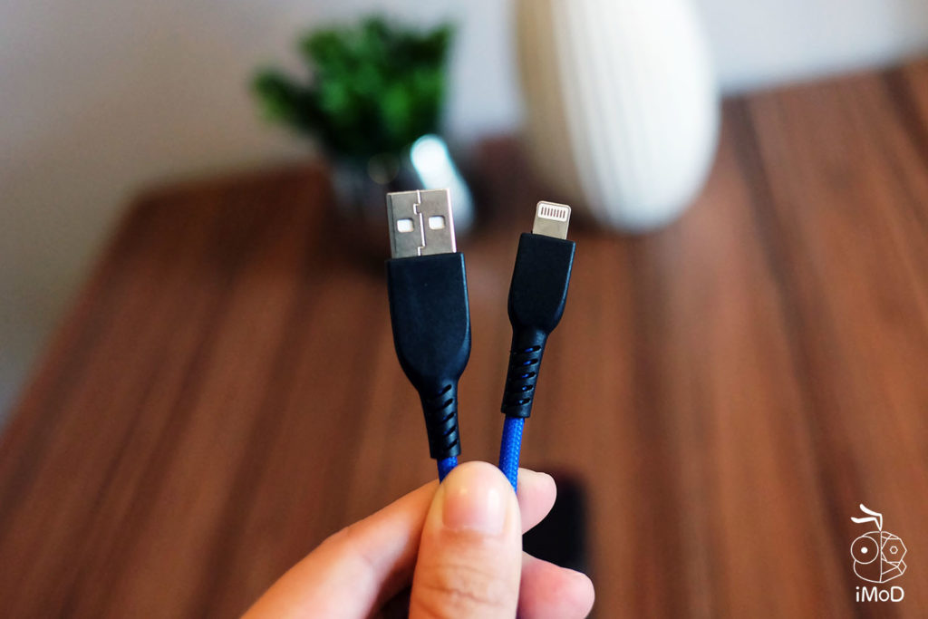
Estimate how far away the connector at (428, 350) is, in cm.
13.3
